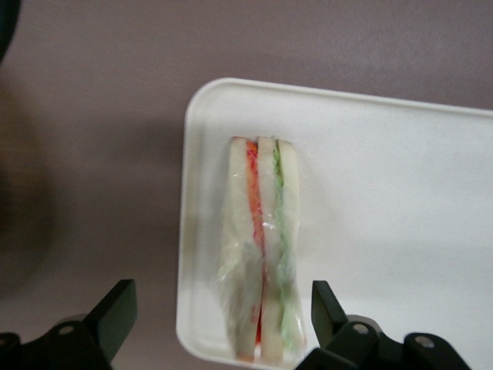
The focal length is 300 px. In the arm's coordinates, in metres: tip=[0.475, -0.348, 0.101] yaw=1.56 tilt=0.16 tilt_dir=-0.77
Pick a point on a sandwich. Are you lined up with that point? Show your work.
Sandwich: pixel (263, 247)
Spot straight below the gripper: (233, 259)
Gap right in the picture ≈ 0.019 m
Gap up in the picture ≈ 0.007 m
Picture right, in the arm's axes = (cos(yaw), sin(yaw)) = (cos(1.56), sin(1.56)) = (0.011, 1.000)
Picture up, in the arm's axes = (-sin(yaw), cos(yaw)) = (-1.000, 0.011)
Move = gap right × picture right + gap up × picture up = 0.019 × (0.011, 1.000) + 0.007 × (-1.000, 0.011) = (-0.007, 0.019) m
Goal = tip + move = (0.475, -0.348) + (-0.007, 0.019) = (0.468, -0.329) m
Distance to move = √((-0.007)² + 0.019²) = 0.02025 m
Lined up (within 0.02 m)? 0.02025 ≥ 0.02, so no
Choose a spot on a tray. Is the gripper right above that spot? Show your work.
Tray: pixel (386, 200)
Spot straight below the gripper: (233, 259)
Gap right in the picture ≈ 0.115 m
Gap up in the picture ≈ 0.018 m
Picture right, in the arm's axes = (cos(yaw), sin(yaw)) = (cos(1.56), sin(1.56)) = (0.011, 1.000)
Picture up, in the arm's axes = (-sin(yaw), cos(yaw)) = (-1.000, 0.011)
Move = gap right × picture right + gap up × picture up = 0.115 × (0.011, 1.000) + 0.018 × (-1.000, 0.011) = (-0.017, 0.115) m
Goal = tip + move = (0.475, -0.348) + (-0.017, 0.115) = (0.458, -0.233) m
Distance to move = √((-0.017)² + 0.115²) = 0.116 m
Lined up (within 0.02 m)? 0.116 ≥ 0.02, so no
